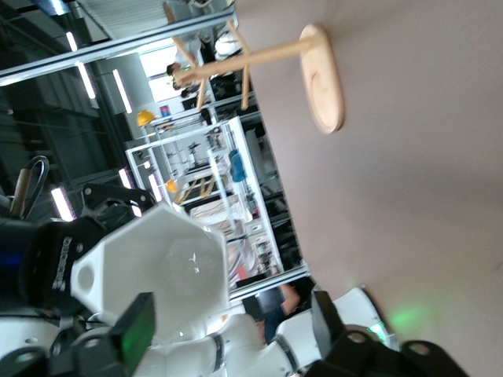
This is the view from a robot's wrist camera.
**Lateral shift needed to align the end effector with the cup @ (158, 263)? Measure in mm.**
44mm to the left

